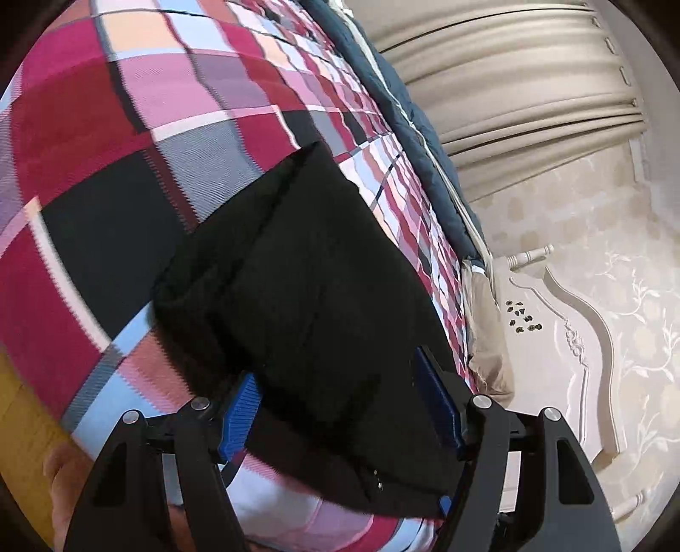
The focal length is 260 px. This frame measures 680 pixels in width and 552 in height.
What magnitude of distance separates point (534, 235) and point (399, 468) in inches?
68.96

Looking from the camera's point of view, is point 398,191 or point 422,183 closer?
point 398,191

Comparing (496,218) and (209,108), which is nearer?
(209,108)

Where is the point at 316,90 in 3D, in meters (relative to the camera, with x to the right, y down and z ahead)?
(-0.029, -0.250, 0.266)

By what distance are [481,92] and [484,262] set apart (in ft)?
3.466

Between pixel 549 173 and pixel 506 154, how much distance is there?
33.9 cm

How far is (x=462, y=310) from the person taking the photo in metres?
0.747

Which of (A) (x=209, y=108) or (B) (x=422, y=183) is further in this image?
(B) (x=422, y=183)

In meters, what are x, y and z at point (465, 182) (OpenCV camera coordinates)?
(0.799, -0.646, 1.426)

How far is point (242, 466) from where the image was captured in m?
0.088

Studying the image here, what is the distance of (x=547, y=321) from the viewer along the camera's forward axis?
0.906m

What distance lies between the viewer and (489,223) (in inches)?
58.97

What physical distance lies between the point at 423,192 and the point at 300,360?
2.612 ft

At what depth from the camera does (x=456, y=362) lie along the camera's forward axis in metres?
0.488

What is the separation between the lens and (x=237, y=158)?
12.6 centimetres

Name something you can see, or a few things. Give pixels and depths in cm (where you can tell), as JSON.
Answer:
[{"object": "dark blue quilt", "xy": [408, 119], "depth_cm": 71.5}, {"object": "carved cream headboard", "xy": [570, 340]}]

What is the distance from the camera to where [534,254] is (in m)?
1.284

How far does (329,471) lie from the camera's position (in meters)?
0.124
